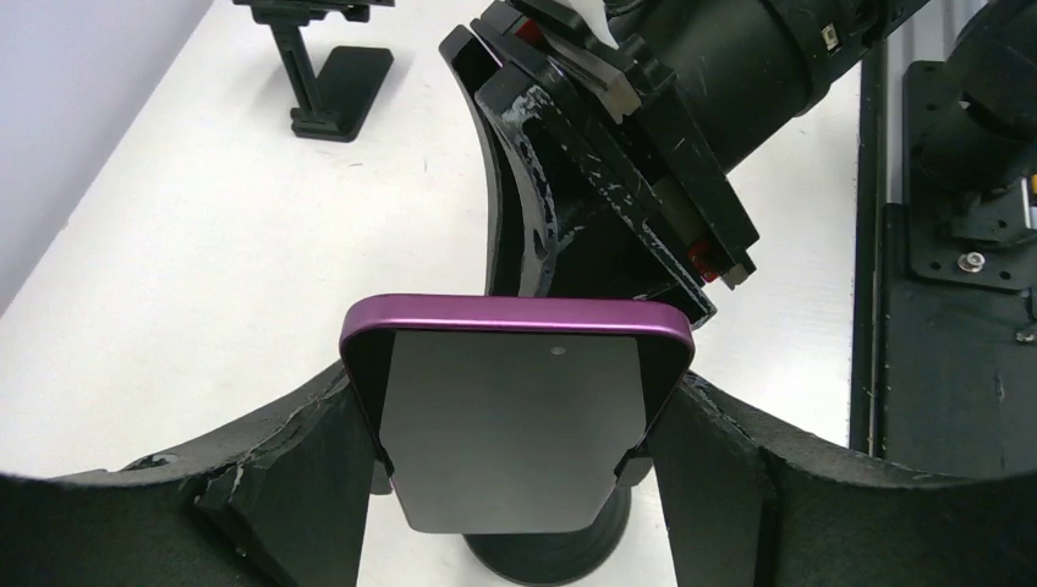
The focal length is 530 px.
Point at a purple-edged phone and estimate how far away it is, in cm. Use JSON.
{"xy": [512, 388], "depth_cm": 11.3}
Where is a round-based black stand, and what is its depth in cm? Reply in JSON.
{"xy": [538, 559], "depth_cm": 31.9}
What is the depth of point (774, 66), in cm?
13.3
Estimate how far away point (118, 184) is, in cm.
52.8
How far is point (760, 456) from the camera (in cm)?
7.7
